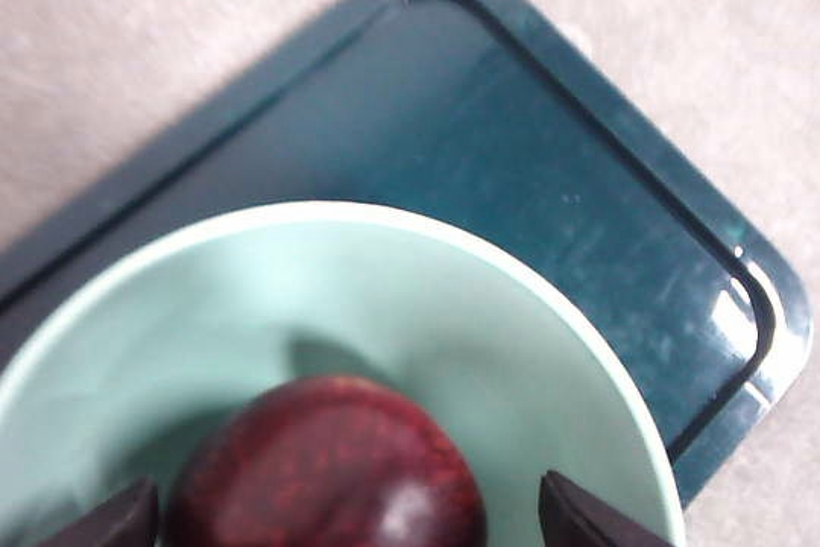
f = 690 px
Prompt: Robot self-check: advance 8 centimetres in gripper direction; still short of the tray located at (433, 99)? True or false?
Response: True.

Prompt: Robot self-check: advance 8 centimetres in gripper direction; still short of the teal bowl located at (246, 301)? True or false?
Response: False.

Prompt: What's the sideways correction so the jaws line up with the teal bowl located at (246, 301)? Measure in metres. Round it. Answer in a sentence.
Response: The sideways correction needed to align the end effector with the teal bowl located at (246, 301) is 0.02 metres left.

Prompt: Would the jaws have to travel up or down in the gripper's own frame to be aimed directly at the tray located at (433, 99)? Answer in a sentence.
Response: For pointing at the tray located at (433, 99), the required vertical shift in the end effector's frame is up.

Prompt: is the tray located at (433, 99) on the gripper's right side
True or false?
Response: True.

